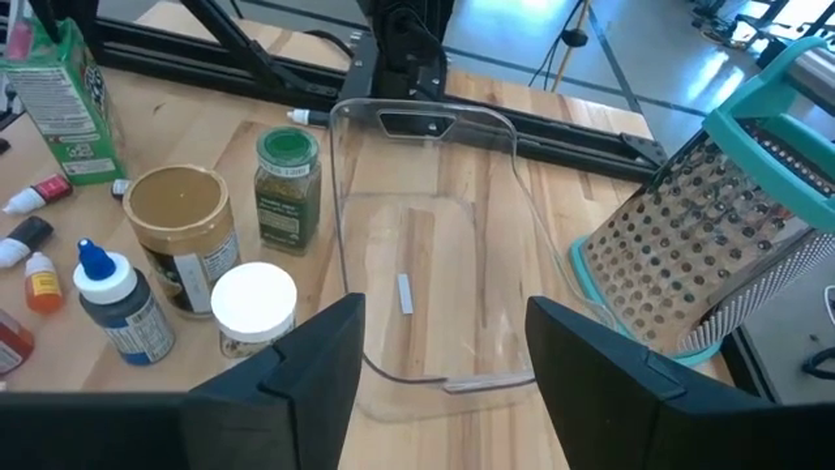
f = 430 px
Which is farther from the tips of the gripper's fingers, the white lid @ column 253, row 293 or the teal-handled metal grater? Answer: the teal-handled metal grater
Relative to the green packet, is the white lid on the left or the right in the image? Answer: right
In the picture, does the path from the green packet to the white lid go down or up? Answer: down
